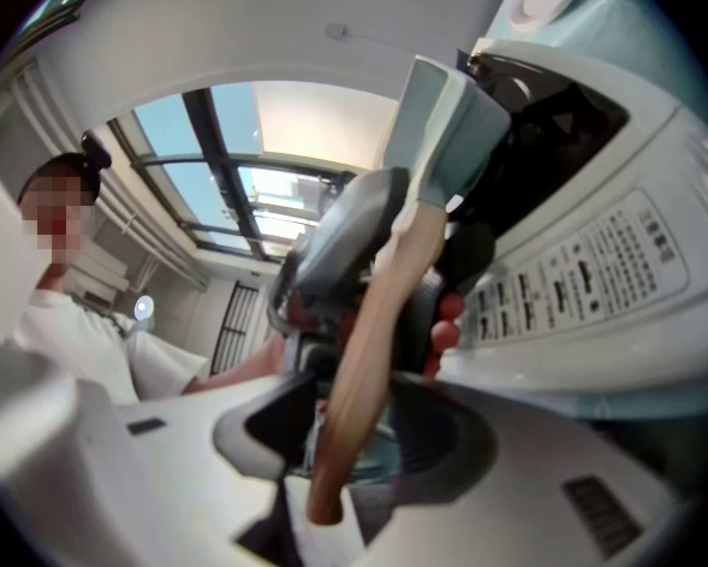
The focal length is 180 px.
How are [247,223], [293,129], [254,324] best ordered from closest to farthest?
[293,129] → [247,223] → [254,324]

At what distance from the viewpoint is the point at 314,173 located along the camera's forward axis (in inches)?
70.09

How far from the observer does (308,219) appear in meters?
2.562

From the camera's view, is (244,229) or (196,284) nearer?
(244,229)

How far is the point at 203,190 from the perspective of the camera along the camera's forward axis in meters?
2.134

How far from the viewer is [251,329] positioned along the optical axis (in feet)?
13.956

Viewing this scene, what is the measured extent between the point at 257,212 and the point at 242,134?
123.3 centimetres

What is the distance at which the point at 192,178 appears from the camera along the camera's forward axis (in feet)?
6.252

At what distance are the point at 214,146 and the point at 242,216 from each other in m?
1.199

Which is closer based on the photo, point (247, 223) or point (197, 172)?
point (197, 172)

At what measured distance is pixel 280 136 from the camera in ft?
4.740

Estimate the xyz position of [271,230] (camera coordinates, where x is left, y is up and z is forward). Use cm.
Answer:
(144.0, 93.0, 293.3)

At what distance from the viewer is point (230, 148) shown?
1524mm

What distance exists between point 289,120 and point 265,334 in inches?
175.62

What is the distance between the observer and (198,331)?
4.065 m

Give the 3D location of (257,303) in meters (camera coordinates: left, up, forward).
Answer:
(2.585, -0.547, 4.512)

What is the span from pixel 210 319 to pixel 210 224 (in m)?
2.843
